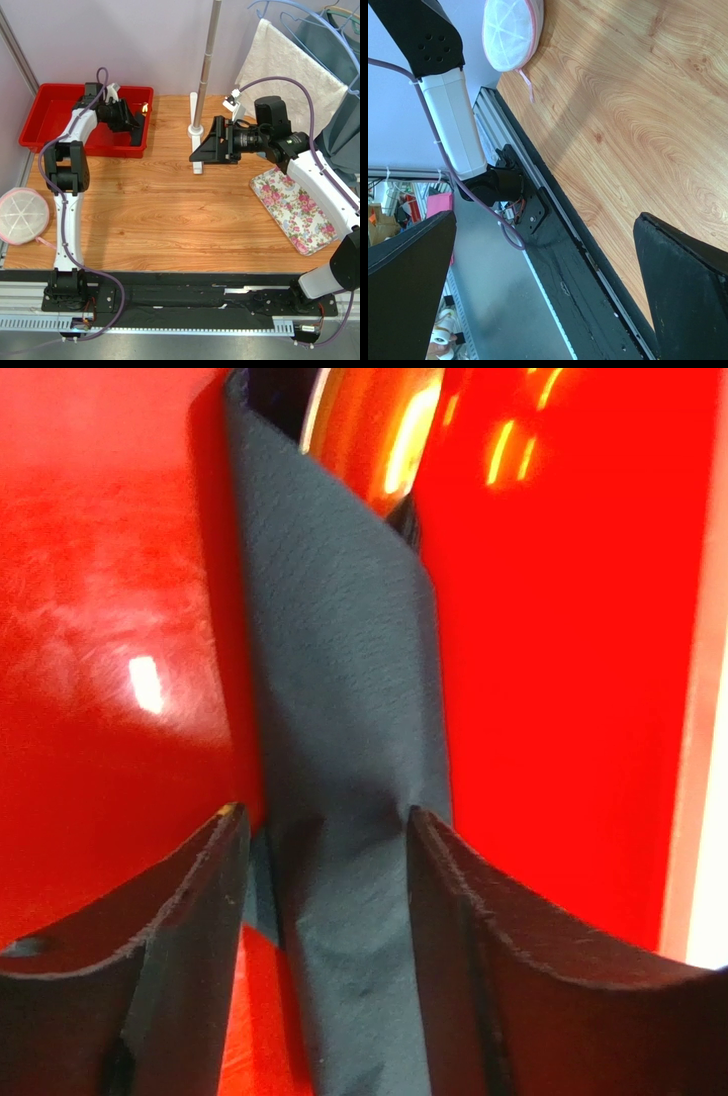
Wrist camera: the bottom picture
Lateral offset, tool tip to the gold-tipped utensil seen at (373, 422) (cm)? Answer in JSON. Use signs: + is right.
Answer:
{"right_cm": 1.0}
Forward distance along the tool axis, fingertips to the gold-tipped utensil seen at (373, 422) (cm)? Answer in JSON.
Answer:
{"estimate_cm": 6.5}
